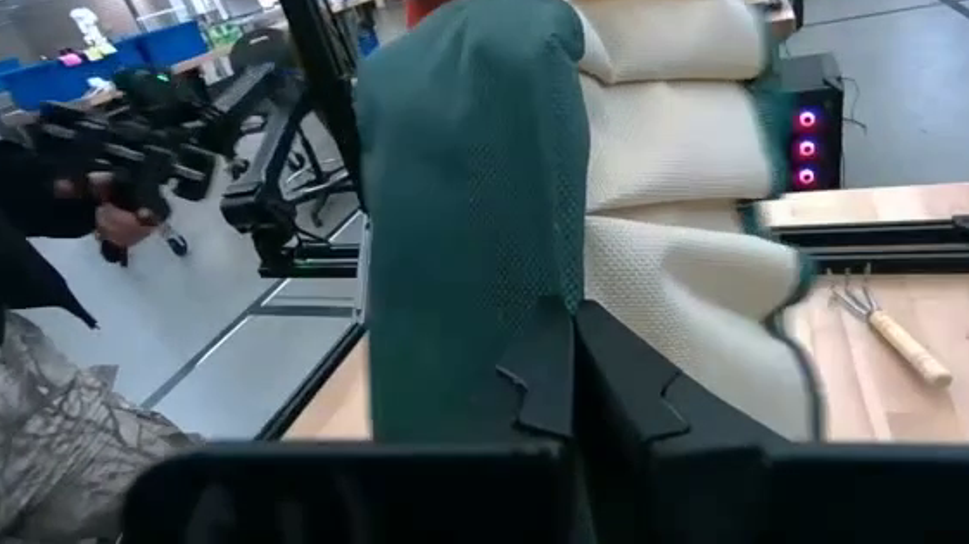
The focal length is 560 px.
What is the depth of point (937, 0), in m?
4.32
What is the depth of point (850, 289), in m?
0.58
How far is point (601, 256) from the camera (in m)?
0.11
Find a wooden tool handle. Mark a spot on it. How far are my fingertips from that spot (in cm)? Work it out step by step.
Where the fingertips would meet: at (575, 328), depth ≈ 10.9 cm
Wooden tool handle: at (921, 360), depth ≈ 46.4 cm
Forward = object depth - fingertip depth = 46.4 - 10.9 = 35.5 cm
Right of the fingertips ≈ 32.4 cm
Down from the fingertips ≈ 8.8 cm
Straight-line distance = √(forward² + right² + down²) = √(35.5² + 32.4² + 8.8²) = 48.9 cm
